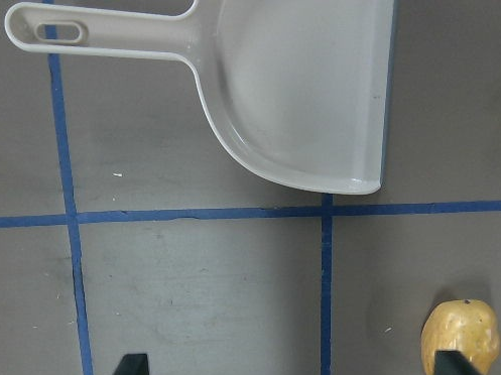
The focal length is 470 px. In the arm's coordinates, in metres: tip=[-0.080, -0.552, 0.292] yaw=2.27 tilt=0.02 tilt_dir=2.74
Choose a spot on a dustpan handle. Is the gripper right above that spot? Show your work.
Dustpan handle: pixel (86, 30)
Spot straight below the gripper: (270, 221)
Gap right in the image ≈ -0.132 m
Gap up in the image ≈ 0.154 m
Image right, in the arm's axes = (cos(yaw), sin(yaw)) = (cos(2.27), sin(2.27)) = (-0.644, 0.765)
Image up, in the arm's axes = (-sin(yaw), cos(yaw)) = (-0.765, -0.644)
Move = gap right × image right + gap up × image up = -0.132 × (-0.644, 0.765) + 0.154 × (-0.765, -0.644) = (-0.033, -0.200) m
New position = tip + move = (-0.080, -0.552) + (-0.033, -0.200) = (-0.113, -0.752) m
Distance to move = √((-0.033)² + (-0.200)²) = 0.203 m
Lined up (within 0.02 m)? 0.203 ≥ 0.02, so no
